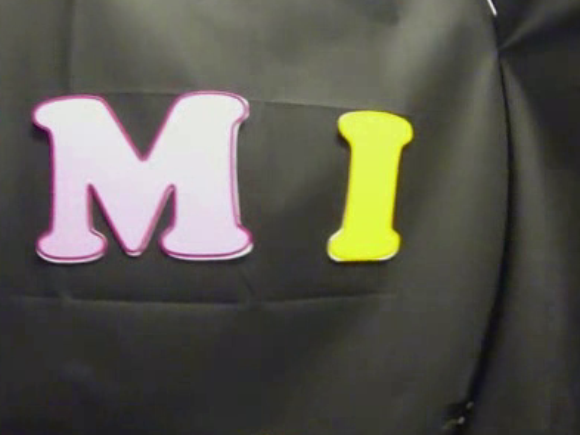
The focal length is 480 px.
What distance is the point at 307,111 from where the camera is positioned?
90.3 centimetres

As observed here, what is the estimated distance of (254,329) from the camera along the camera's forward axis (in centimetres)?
84.6

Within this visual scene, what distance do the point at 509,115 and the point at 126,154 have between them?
2.870 ft

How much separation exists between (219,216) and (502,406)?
79.9cm

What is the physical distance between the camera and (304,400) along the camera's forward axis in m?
0.866

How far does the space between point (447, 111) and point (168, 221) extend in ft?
2.200

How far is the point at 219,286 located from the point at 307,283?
0.166 m

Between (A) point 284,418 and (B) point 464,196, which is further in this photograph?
(B) point 464,196

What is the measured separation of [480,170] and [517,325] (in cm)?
38.9

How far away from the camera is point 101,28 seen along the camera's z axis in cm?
78.1

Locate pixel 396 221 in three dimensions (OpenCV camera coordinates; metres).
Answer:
(0.216, 0.007, 0.960)

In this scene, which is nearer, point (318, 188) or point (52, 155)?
point (52, 155)

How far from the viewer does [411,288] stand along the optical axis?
37.76 inches

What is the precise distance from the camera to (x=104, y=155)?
2.550ft

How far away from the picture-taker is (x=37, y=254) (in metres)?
0.734

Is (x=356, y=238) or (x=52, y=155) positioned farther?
(x=356, y=238)

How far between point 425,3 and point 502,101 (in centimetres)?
30.7

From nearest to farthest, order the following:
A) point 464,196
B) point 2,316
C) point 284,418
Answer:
point 2,316, point 284,418, point 464,196

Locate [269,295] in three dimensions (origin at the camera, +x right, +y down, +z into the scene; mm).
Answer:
(-34, 159, 860)

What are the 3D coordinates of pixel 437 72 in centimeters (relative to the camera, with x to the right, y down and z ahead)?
(35.4, -36.4, 101.7)

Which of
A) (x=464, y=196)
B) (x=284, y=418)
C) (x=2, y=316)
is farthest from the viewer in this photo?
(x=464, y=196)

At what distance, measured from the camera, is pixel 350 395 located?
0.897 metres

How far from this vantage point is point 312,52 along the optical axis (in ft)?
3.009
